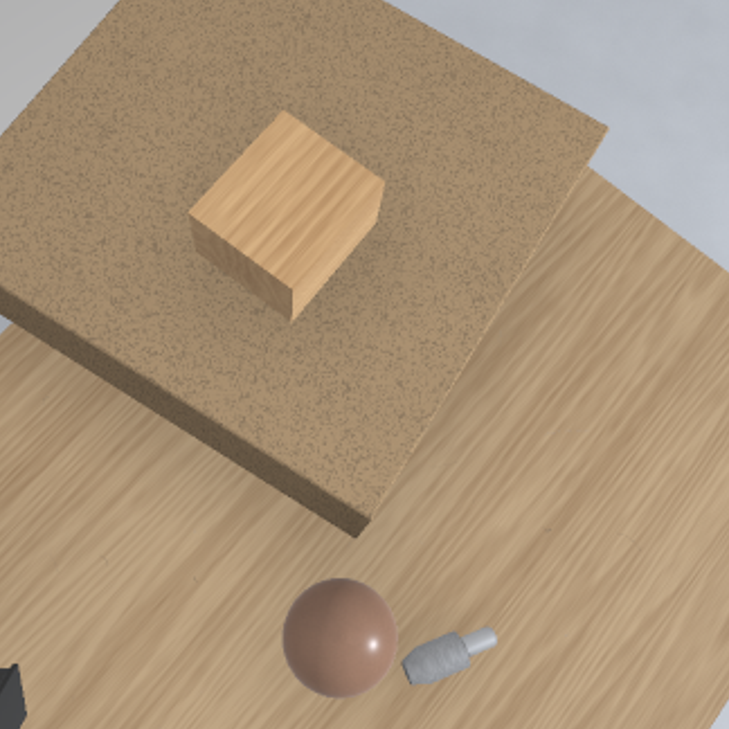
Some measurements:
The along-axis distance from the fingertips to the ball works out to 16.8 centimeters.
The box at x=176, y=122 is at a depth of 31.5 centimeters.
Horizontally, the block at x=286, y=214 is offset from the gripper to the left.
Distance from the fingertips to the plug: 23.6 centimeters.
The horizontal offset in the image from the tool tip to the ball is 1.1 centimeters left.
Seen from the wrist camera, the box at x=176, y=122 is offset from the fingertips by 7.4 centimeters left.
